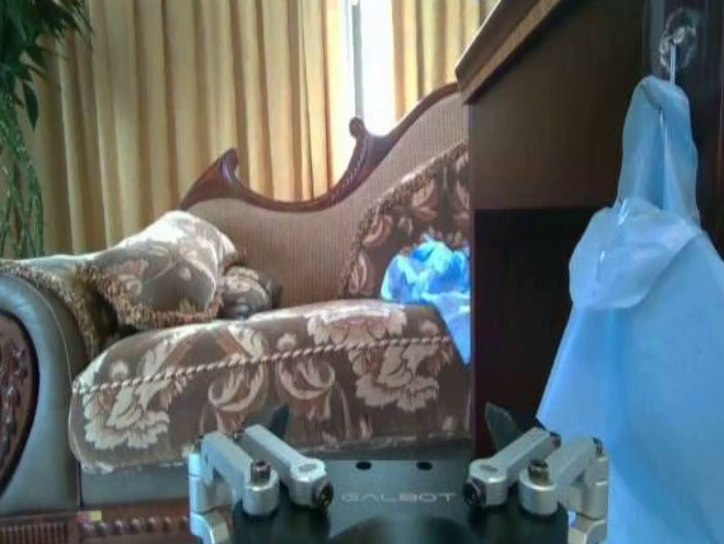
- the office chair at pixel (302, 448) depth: Not in frame
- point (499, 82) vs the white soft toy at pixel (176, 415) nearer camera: No white soft toy in this image
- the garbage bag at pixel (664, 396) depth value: 0.22 metres
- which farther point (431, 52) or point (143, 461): Point (431, 52)
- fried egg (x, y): Fried egg not found
